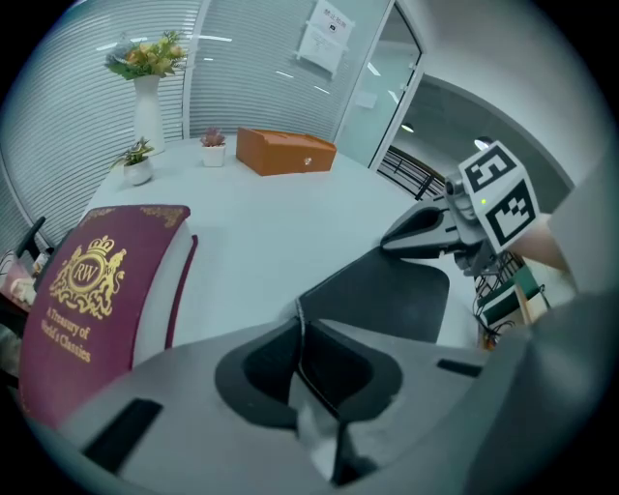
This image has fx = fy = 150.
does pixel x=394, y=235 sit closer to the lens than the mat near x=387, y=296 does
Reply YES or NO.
NO
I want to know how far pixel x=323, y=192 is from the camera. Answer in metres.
Roughly 0.297 metres.
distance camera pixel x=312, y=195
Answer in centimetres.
Close to 27.5 centimetres.
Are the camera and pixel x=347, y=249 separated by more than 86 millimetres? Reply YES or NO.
YES
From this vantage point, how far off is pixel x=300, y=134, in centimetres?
Its depth is about 40.0 centimetres.
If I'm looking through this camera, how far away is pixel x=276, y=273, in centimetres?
It's roughly 14.2 centimetres from the lens.
